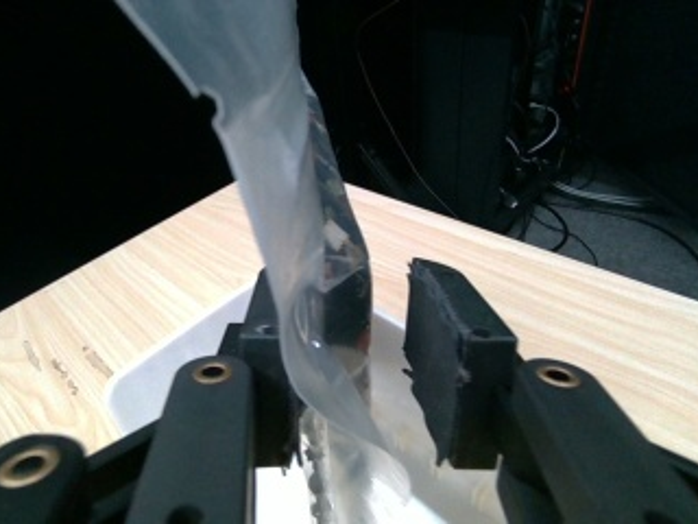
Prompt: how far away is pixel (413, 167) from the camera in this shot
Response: It's 147.3cm away.

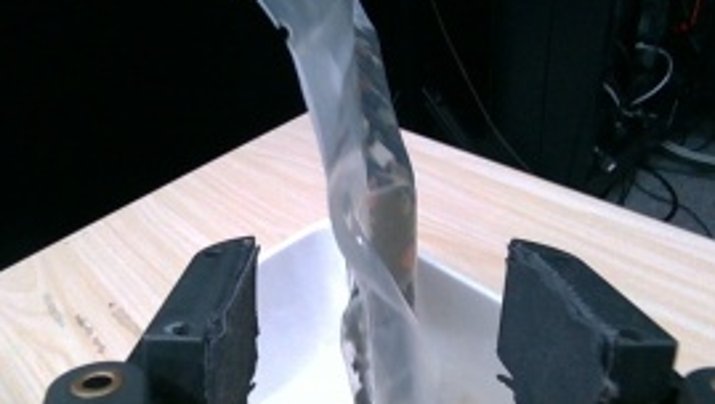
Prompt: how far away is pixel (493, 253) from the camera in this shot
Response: It's 41.3cm away.

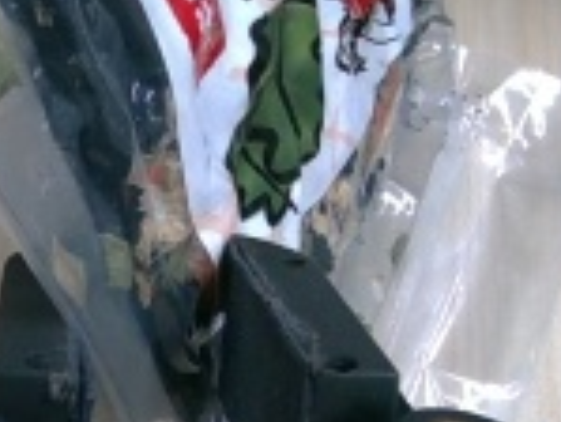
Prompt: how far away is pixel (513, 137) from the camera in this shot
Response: It's 23.5cm away.

